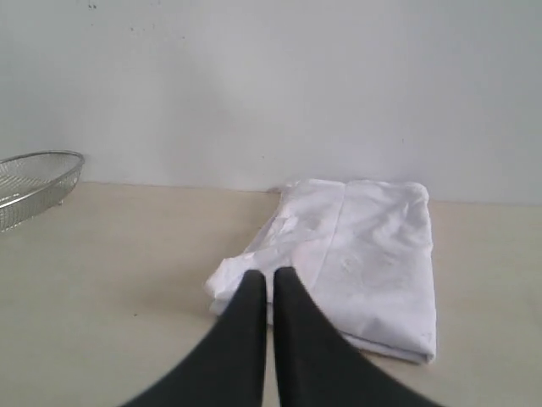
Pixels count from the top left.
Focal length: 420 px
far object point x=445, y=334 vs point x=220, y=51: Point x=220, y=51
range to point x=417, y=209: 56.5 centimetres
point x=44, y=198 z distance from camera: 73.6 centimetres
